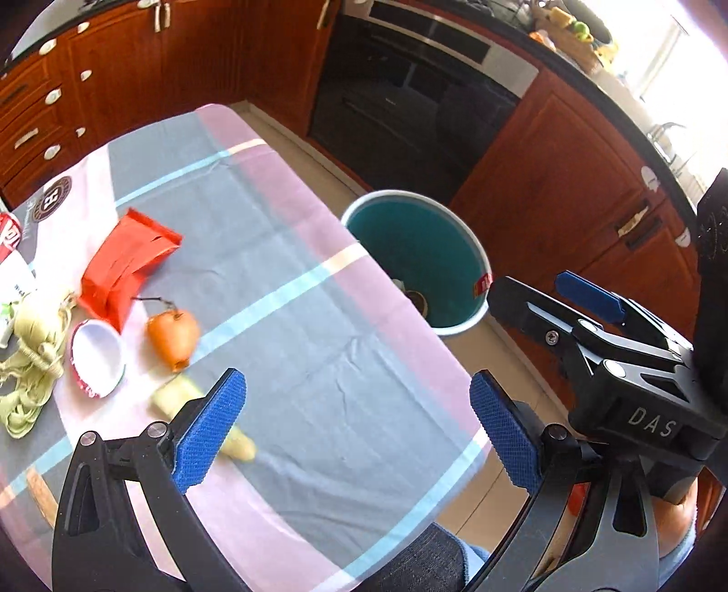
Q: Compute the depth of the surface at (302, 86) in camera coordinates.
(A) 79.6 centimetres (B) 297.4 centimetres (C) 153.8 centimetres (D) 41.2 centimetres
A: (A) 79.6 centimetres
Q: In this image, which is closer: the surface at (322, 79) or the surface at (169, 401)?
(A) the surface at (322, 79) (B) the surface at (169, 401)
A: (B) the surface at (169, 401)
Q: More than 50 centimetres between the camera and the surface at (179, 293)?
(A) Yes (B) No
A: (B) No
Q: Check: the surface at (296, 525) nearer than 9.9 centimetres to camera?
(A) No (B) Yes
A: (A) No
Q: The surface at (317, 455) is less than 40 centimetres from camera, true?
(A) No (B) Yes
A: (B) Yes
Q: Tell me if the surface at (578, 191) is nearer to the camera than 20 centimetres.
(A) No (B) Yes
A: (A) No
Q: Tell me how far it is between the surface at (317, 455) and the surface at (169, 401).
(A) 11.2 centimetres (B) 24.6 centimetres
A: (A) 11.2 centimetres
